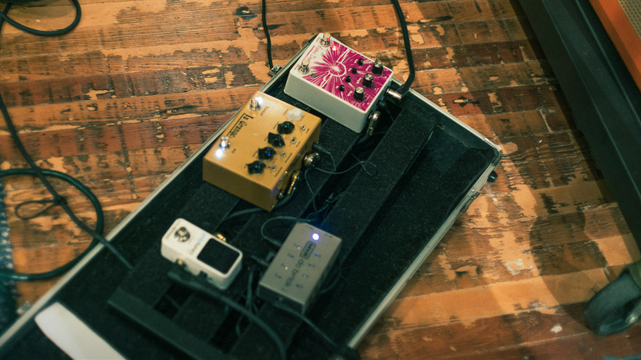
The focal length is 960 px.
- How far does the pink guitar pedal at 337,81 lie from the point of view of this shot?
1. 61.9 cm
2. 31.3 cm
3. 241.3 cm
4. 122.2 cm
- 4.
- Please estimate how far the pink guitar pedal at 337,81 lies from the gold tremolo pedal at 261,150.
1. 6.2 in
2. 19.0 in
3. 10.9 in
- 1.
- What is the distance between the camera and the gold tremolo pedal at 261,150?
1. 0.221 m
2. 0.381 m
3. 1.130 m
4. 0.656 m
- 3.
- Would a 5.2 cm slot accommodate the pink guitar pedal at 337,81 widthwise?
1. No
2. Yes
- 1.
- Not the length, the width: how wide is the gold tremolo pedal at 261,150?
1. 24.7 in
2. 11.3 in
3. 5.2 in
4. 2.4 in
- 3.
